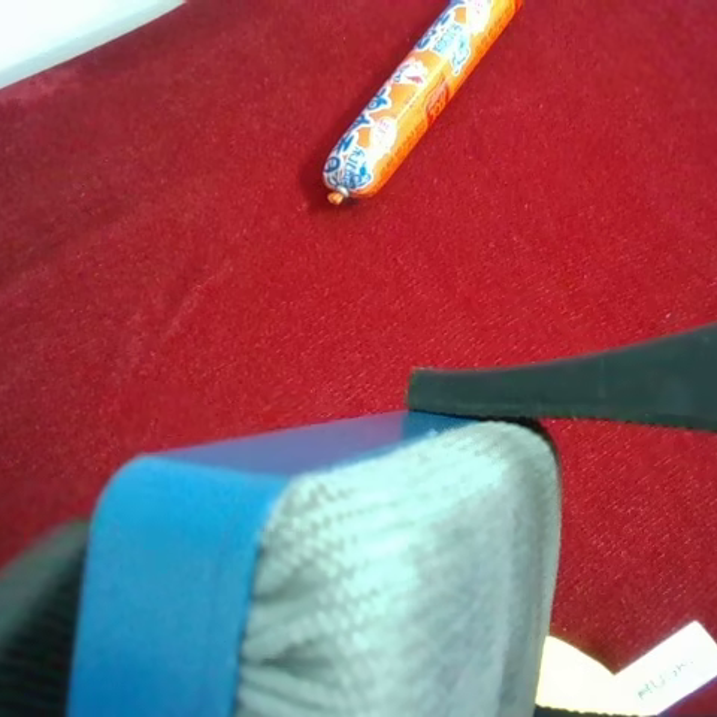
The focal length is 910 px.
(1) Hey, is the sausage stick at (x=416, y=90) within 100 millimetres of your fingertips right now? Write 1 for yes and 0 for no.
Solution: 0
